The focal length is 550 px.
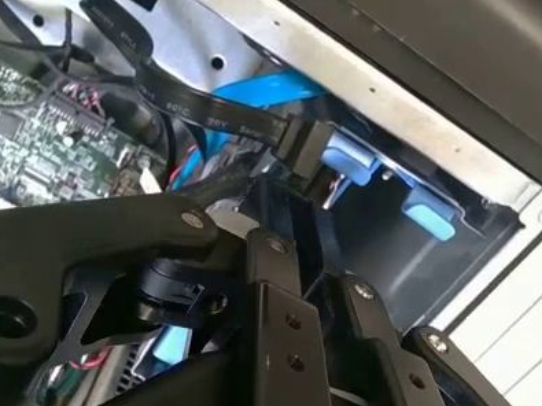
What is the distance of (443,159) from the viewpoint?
144 mm

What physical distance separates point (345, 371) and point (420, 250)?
109mm

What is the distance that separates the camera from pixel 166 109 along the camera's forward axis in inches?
4.78

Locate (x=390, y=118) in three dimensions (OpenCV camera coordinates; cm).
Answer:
(3.0, -2.1, 13.9)

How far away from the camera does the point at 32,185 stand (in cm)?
30.7

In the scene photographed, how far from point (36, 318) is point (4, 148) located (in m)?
0.26

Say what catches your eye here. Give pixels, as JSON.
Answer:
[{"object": "black wire connector", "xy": [297, 148]}]

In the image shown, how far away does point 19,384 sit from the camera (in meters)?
0.07

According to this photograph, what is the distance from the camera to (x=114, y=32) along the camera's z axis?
0.501 ft

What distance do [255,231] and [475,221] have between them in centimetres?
7.7

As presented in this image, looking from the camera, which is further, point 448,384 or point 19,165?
point 19,165

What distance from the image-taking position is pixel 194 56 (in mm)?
203

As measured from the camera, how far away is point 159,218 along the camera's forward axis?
107mm

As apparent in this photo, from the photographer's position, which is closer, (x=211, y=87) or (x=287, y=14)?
(x=287, y=14)

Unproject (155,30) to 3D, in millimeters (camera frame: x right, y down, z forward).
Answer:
(-41, -62, 199)

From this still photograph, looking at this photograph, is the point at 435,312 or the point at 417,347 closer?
the point at 417,347

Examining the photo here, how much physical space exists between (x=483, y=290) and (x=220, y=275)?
0.299ft

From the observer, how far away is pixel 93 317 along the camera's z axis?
0.334ft
